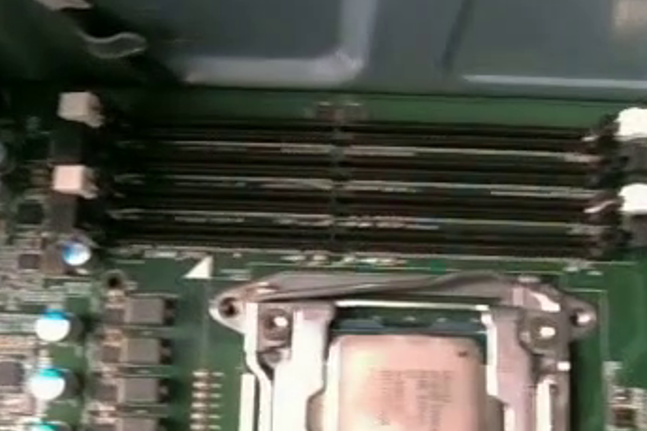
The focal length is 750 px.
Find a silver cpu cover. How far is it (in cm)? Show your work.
Pixel: (394, 420)
Edge pixels: (239, 424), (568, 424)
Size in pixels = 568 - 239 = 329 px
Physical size: about 8.5 cm
Distance from the camera = focal length * physical size / size in pixels = 750 * 8.5 / 329 = 19.4 cm
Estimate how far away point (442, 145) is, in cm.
20.8
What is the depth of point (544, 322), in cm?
19.4
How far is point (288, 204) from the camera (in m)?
0.204
